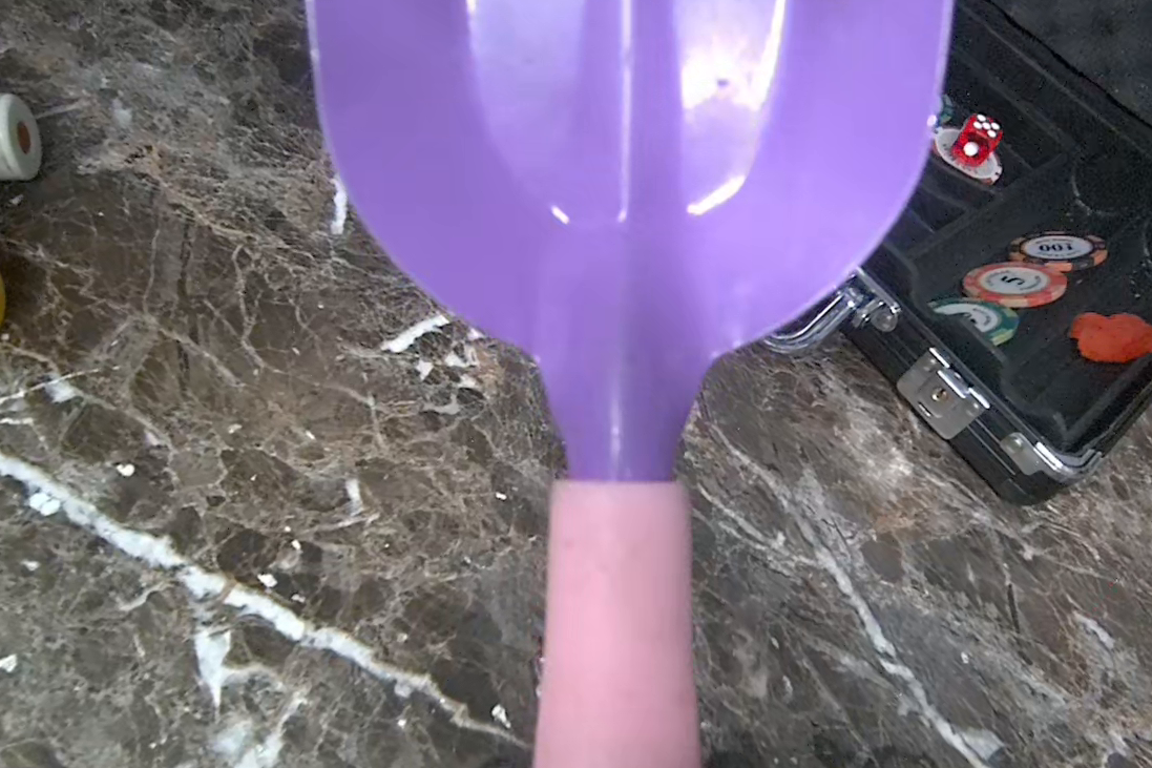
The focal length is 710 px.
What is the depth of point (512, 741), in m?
0.20
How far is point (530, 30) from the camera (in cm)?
9.4
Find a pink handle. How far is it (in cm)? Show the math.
Pixel: (619, 661)
Edges: (536, 737), (698, 737)
Size in pixels = 698 - 536 = 162 px
Real size ~ 1.7 cm
Distance = focal length * real size / size in pixels = 710 * 1.7 / 162 = 7.5 cm
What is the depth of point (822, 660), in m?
0.23
